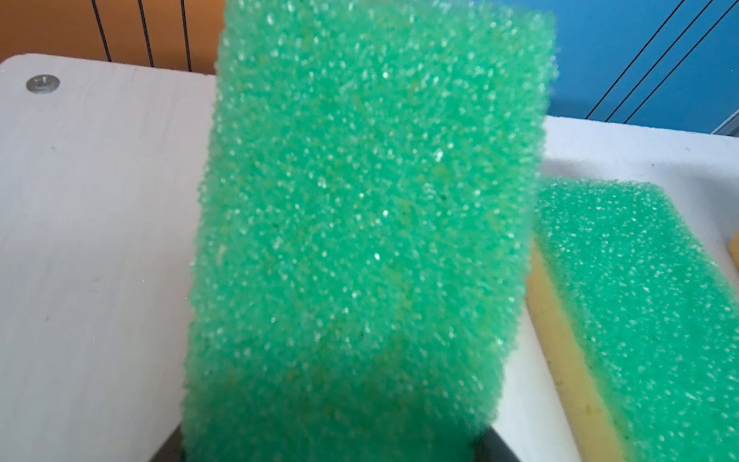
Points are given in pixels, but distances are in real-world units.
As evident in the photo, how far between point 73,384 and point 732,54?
737 mm

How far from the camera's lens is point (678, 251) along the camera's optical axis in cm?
15.8

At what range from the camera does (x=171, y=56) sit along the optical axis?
35.8cm

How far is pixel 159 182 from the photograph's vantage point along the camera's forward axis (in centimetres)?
14.0

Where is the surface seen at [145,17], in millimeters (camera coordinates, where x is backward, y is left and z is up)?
(-325, 203, 181)

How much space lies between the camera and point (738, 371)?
0.134 metres

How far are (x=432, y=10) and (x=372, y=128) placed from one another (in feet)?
0.073

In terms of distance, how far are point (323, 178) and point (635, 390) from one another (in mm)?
111

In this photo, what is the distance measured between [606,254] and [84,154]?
0.196 meters

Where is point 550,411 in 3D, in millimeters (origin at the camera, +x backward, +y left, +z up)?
(-133, -56, -53)

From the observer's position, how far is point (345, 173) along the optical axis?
0.228ft

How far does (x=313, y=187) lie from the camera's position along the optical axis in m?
0.069

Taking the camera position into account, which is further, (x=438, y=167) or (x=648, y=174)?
(x=648, y=174)

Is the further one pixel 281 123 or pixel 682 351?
pixel 682 351

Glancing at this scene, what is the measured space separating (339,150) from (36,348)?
102mm

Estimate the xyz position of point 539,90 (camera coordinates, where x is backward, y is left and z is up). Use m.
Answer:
(-0.073, -0.031, 0.024)

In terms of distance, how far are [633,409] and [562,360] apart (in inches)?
0.86

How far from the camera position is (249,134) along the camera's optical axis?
67 millimetres

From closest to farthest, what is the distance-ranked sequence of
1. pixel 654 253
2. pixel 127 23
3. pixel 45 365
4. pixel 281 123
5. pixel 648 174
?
1. pixel 281 123
2. pixel 45 365
3. pixel 654 253
4. pixel 648 174
5. pixel 127 23

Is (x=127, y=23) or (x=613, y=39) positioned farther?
(x=613, y=39)

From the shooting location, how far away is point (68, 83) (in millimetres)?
154

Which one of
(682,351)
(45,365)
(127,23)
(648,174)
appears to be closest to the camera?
(45,365)

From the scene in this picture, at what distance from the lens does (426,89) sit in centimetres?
6.9
